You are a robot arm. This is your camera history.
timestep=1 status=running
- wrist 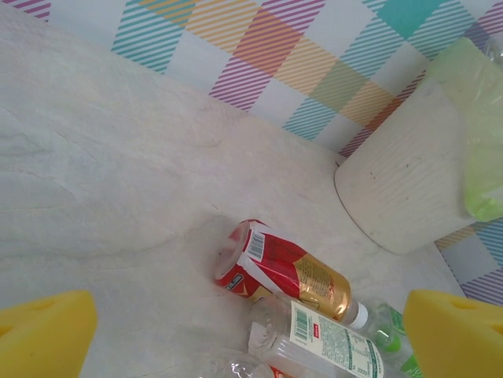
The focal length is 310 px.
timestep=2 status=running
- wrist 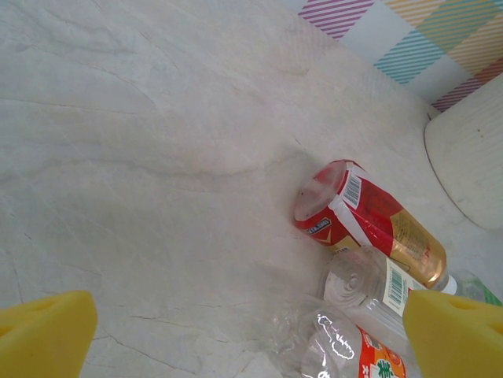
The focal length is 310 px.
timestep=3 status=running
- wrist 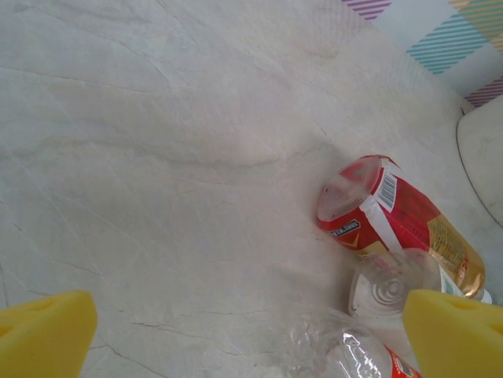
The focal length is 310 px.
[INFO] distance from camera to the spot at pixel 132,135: 206 mm
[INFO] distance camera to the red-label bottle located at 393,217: 219 mm
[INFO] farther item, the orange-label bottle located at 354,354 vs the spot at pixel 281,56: The spot at pixel 281,56
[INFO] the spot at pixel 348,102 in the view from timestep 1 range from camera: 634 mm
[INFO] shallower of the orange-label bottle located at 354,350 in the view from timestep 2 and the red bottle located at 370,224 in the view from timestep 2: The orange-label bottle
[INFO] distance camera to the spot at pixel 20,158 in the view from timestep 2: 194 mm
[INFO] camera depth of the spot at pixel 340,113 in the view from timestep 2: 419 mm
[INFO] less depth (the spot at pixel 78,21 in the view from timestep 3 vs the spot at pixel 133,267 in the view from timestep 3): The spot at pixel 133,267 in the view from timestep 3
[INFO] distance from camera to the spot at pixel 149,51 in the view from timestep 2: 287 mm
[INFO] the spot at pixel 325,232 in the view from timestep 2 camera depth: 267 mm
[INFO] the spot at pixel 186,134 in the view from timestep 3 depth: 227 mm
